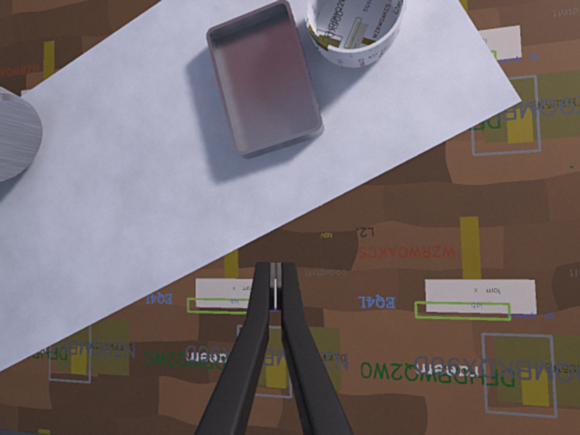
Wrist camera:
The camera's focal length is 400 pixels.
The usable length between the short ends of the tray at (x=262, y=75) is 10.7cm.
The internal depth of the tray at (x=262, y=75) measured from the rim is 1.4cm.
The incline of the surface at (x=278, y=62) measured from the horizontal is 0°.
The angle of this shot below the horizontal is 79°.
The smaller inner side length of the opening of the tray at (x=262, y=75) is 6.8cm.
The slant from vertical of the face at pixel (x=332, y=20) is 90°.
